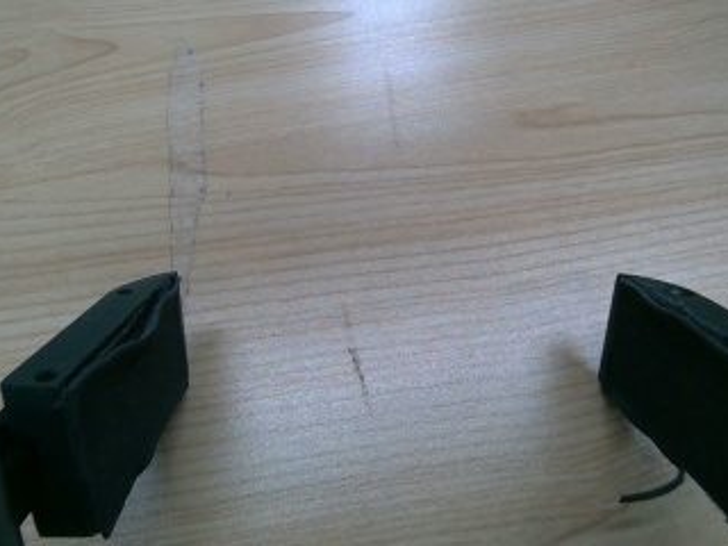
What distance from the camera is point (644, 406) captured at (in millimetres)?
82

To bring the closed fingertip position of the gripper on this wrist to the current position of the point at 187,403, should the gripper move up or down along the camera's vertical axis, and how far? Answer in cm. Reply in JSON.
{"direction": "down", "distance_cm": 1.9}

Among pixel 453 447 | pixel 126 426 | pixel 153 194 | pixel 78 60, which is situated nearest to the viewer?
pixel 126 426

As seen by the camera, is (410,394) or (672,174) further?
(672,174)

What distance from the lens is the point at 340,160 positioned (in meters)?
0.127

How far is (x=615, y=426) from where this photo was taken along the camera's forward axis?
9.8 centimetres

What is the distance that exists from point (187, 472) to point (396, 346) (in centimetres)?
4.8

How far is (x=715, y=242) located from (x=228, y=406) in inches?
4.62

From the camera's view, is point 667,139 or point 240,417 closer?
point 240,417

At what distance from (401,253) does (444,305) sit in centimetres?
1.6

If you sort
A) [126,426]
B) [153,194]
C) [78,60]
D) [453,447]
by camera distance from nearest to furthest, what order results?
[126,426] → [453,447] → [153,194] → [78,60]

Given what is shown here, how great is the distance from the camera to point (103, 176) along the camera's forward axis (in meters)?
0.124

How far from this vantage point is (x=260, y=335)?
0.346ft

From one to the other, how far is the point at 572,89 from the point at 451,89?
34 mm

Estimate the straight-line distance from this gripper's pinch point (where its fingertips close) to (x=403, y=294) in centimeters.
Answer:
0.5

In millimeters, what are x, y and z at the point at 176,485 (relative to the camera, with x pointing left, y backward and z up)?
(36, -92, -40)

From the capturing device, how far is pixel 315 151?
129 mm

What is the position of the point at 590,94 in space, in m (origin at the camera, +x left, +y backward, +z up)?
(-0.064, -0.140, 0.050)

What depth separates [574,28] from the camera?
153 millimetres

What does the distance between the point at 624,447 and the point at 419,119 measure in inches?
3.61

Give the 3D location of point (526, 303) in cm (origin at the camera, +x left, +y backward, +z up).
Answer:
(-3.6, -11.0, -0.7)

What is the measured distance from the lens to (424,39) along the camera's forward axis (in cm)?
14.9

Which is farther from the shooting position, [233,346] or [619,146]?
[619,146]

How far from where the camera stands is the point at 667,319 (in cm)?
7.7

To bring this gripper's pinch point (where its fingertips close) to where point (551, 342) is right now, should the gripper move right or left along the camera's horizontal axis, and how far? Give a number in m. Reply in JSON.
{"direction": "right", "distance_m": 0.033}

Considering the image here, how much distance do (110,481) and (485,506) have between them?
64 mm

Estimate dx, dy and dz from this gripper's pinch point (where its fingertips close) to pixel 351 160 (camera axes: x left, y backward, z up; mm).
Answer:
(10, -14, 37)
